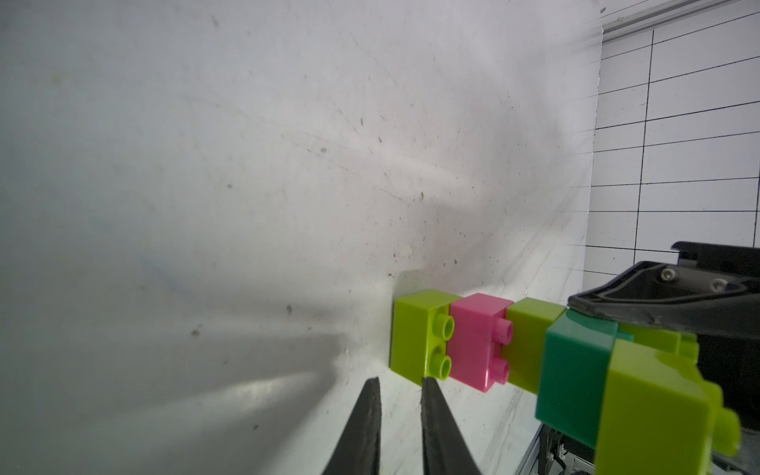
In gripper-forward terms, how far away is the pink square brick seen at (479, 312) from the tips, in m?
0.022m
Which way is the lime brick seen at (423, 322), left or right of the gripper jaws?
right
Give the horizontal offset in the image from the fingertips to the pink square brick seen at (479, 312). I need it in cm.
right: 3.7cm
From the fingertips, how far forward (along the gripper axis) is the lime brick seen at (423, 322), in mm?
20mm
